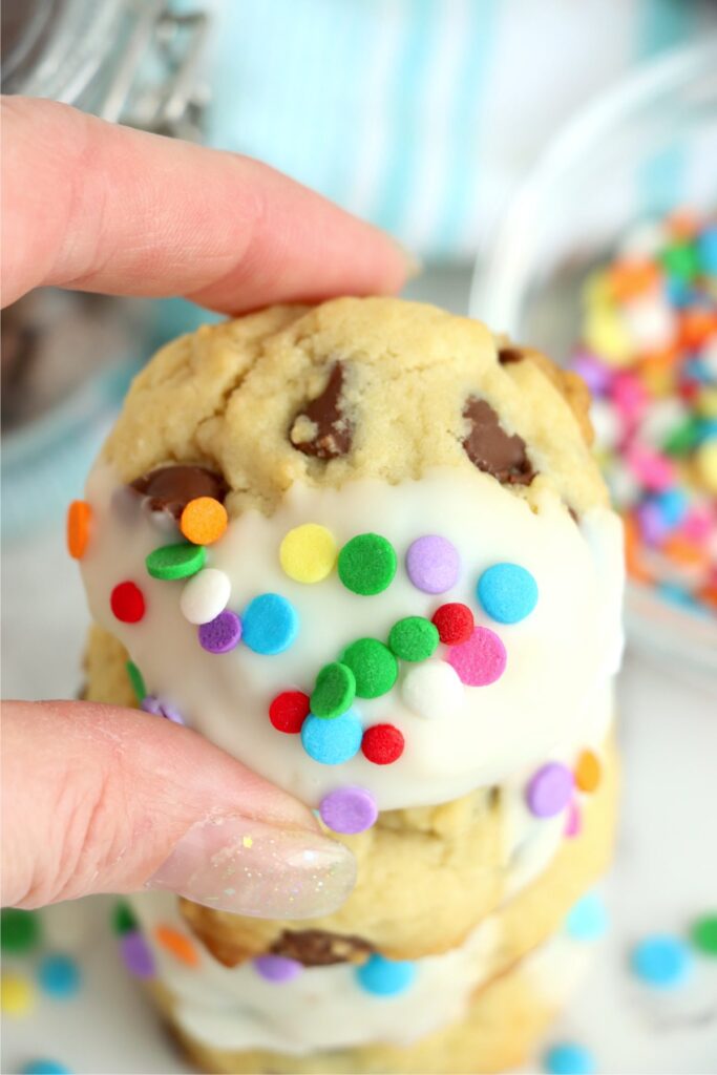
the depth at pixel (435, 551)? (in millimetres)
Answer:
141 mm
Say whether the melted chocolate chip at (320, 947) is located less than 300 mm from the camera that shot this.
Answer:
yes
Depth estimate for the round sprinkle at (332, 737), please. (in millimetres)
Answer:
141 mm
Camera-to-white icing coating at (340, 618) range? (in millimetres)
Answer:
142 mm
